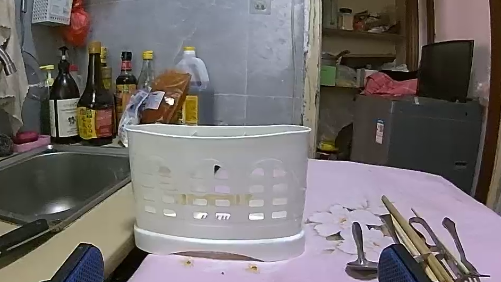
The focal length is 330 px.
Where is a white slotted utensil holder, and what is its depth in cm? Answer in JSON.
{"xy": [218, 191], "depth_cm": 30.4}
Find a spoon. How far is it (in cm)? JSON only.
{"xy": [361, 260], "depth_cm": 30.0}
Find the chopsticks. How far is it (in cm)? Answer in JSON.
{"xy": [417, 241], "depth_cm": 33.4}
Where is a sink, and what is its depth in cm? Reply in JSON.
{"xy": [44, 180], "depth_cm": 69.4}
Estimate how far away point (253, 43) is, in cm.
87.3
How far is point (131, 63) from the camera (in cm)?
92.7
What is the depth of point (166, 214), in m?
0.318
